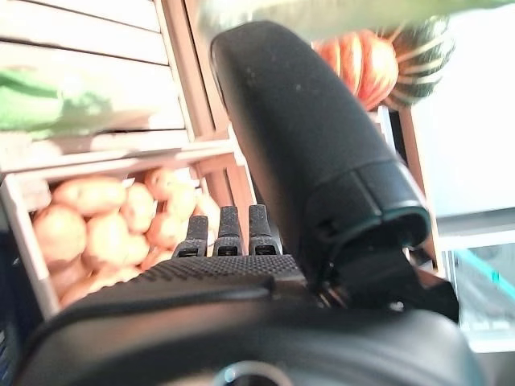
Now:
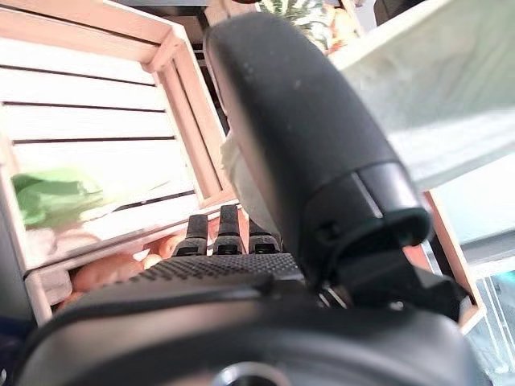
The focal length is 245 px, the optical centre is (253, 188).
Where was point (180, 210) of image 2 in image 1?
[168, 142]
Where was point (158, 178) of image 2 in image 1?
[148, 107]
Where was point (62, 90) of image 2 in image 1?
out of view
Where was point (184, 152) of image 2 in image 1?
[178, 83]
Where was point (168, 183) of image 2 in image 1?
[158, 115]
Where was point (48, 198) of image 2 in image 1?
[26, 103]
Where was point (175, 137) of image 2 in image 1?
[169, 65]
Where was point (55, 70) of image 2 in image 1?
out of view
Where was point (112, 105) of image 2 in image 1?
[101, 14]
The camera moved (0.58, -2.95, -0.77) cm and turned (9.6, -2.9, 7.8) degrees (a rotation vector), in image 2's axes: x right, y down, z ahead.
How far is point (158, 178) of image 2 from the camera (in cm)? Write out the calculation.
Match in image 1: (148, 107)
Lens distortion: small
With the camera's turn undone = (148, 107) rotated by (-9.6, 2.9, -7.8) degrees = (159, 165)
Shift in y = 165 - 178 = -13 px
Pixels from centre = 165 - 188 = -23 px
Depth = (focal length · move down - pixels from centre · move ahead) / shift = (245 · (-2.95) - (-23) · (-0.77)) / (-13) = (-722.75 - 17.71) / (-13) = -740.46 / (-13) = 57.0 cm
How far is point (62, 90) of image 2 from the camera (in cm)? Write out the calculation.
Match in image 1: out of view, so can't triangulate
Depth ≈ 48.4 cm
